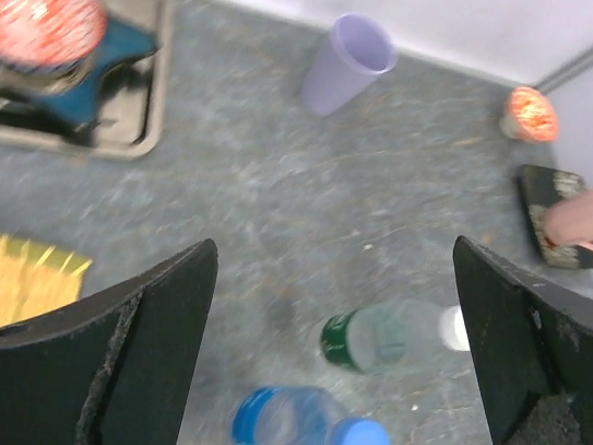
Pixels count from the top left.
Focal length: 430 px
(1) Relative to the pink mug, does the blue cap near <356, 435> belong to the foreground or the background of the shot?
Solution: the foreground
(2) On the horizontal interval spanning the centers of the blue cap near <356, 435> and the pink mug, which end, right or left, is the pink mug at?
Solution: right
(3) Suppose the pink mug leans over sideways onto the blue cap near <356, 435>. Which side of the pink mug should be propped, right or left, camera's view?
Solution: left
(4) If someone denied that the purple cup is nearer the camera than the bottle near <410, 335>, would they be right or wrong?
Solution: right
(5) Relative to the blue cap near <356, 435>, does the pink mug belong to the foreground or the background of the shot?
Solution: the background
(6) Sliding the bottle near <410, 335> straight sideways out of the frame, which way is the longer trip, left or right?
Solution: left
